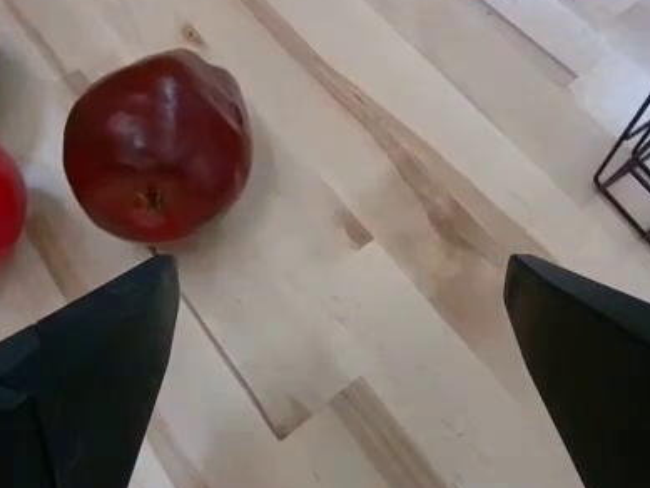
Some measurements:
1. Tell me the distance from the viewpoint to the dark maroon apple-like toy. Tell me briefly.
Roughly 7.9 inches.
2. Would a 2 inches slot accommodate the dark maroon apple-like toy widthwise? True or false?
false
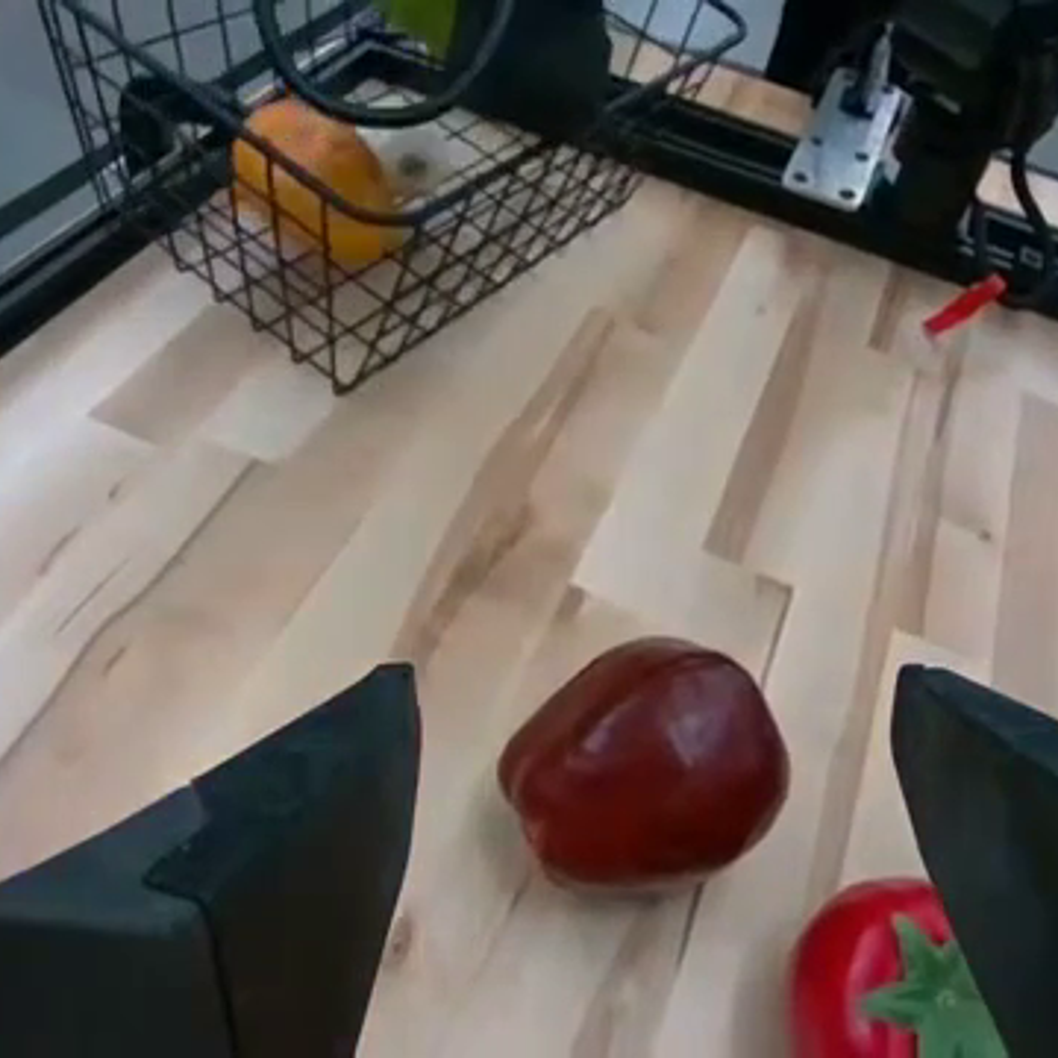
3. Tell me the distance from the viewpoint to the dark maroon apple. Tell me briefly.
Roughly 10.6 inches.
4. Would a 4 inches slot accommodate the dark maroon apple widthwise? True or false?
true
